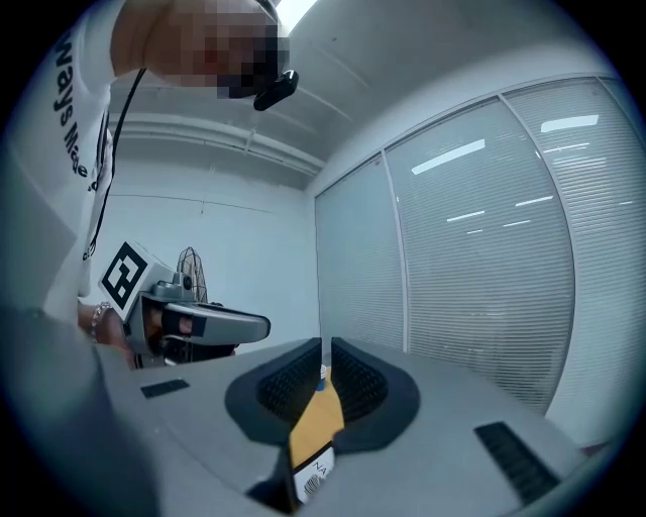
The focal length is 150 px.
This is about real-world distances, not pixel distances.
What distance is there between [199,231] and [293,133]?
2039 mm

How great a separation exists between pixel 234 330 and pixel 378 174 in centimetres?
154.3

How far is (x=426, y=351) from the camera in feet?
2.852

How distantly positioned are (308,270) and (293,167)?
1404 mm

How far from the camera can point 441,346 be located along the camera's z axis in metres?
0.794

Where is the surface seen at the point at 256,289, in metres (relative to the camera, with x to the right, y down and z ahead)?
(-0.779, 0.342, 1.643)

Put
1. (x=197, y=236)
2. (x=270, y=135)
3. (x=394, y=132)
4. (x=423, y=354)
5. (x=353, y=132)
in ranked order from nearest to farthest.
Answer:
(x=423, y=354) < (x=394, y=132) < (x=197, y=236) < (x=353, y=132) < (x=270, y=135)

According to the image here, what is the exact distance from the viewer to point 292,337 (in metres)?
1.753

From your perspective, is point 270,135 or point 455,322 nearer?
point 455,322

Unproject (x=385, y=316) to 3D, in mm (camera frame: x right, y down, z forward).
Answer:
(492, 469, 1163)

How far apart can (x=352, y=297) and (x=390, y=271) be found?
18.74 inches

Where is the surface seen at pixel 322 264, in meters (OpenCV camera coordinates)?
(-0.031, 0.058, 1.859)

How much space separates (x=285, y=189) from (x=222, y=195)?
0.878 meters

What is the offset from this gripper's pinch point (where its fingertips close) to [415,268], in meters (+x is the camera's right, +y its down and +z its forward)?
(0.658, 0.010, 0.900)

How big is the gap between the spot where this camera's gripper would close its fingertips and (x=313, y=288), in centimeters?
185.9

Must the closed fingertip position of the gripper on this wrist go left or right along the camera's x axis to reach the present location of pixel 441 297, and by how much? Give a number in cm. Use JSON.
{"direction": "right", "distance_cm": 77.2}

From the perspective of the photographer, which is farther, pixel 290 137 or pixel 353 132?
pixel 290 137

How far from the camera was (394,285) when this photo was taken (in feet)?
3.693

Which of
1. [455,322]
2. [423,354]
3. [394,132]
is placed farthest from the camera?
[394,132]

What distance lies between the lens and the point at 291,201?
2.116 metres

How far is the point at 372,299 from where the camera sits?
1.273 meters

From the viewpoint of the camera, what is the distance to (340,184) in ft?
5.484

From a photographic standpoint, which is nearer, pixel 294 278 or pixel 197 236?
pixel 197 236

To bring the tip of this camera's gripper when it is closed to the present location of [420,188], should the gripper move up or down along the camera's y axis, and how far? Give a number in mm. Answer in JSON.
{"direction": "up", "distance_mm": 584}

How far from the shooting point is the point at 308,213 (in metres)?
2.144

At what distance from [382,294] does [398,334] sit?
0.347m

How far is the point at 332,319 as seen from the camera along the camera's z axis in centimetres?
166.0
